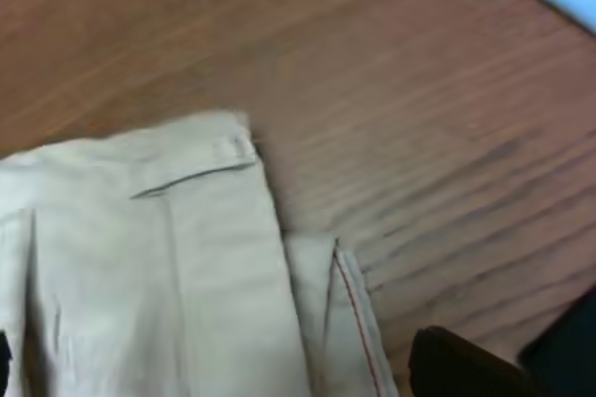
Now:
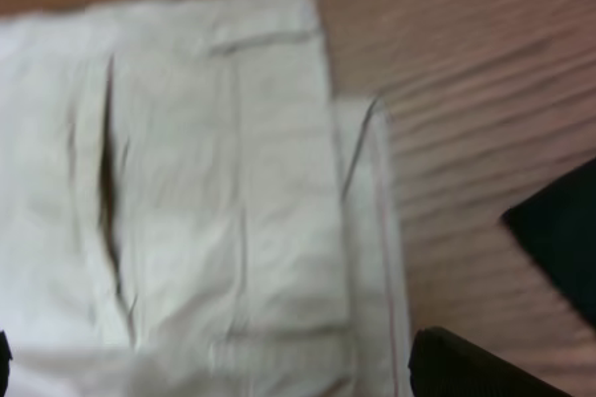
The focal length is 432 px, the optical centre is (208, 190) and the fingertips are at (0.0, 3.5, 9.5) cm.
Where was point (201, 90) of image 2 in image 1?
[133, 240]
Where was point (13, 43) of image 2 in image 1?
out of view
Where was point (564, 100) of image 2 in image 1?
[553, 206]
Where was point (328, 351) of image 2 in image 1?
out of view
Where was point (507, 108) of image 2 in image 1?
[490, 220]
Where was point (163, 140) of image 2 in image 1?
[96, 304]
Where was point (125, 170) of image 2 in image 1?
[58, 347]
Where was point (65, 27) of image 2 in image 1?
out of view
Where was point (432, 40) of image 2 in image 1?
[390, 150]
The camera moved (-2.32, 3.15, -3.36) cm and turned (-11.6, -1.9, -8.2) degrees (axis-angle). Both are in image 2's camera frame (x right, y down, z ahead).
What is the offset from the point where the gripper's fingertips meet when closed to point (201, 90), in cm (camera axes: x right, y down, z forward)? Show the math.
In image 1: (133, 240)
Lens distortion: small
Without the rotation = (133, 240) rotated by (11.6, 1.9, 8.2) degrees = (148, 142)
Shift in x = 148 - 201 = -53 px
Pixels from centre = 148 - 208 = -60 px
Depth = (focal length * move right - pixels from centre * move ahead) / shift = (432 * (-2.32) - (-60) * (-3.36)) / (-53) = (-1002.24 - 201.6) / (-53) = -1203.84 / (-53) = 22.7 cm
Right of the camera = (x - centre x) * depth / focal length = (201 - 208) * 22.7 / 432 = -0.4 cm
Down from the camera = (y - centre y) * depth / focal length = (90 - 190) * 22.7 / 432 = -5.3 cm
Offset = (right, down, depth) - fingertips = (-0.4, -5.3, 22.7) - (0.0, 3.5, 9.5) = (-0.4, -8.8, 13.2) cm
Would closing now pinch that exact spot? no
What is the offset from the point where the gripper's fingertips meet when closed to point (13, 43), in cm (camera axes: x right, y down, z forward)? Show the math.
In image 1: out of view, so can't triangulate
Depth ~ 25.7 cm
Right of the camera ~ -11.7 cm
Down from the camera ~ -8.9 cm
Offset = (right, down, depth) - fingertips = (-11.7, -8.9, 25.7) - (0.0, 3.5, 9.5) = (-11.7, -12.4, 16.2) cm
Would closing now pinch that exact spot? no
